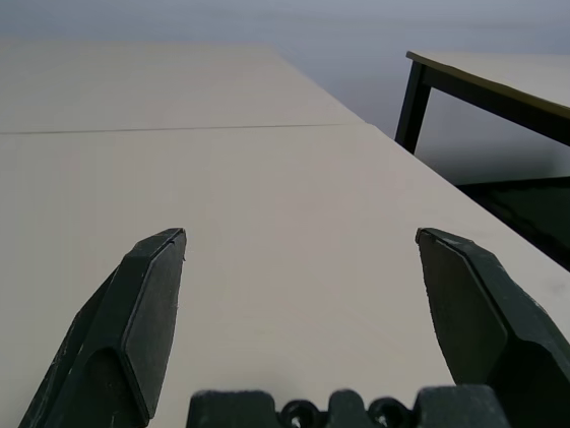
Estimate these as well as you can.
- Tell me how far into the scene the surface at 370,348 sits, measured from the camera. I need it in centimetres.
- approximately 18.8 cm
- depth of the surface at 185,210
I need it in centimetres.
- approximately 28.2 cm
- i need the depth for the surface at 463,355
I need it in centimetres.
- approximately 9.5 cm
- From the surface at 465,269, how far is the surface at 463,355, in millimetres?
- approximately 20 mm
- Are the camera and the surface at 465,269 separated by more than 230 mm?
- no
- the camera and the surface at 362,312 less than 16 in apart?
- yes
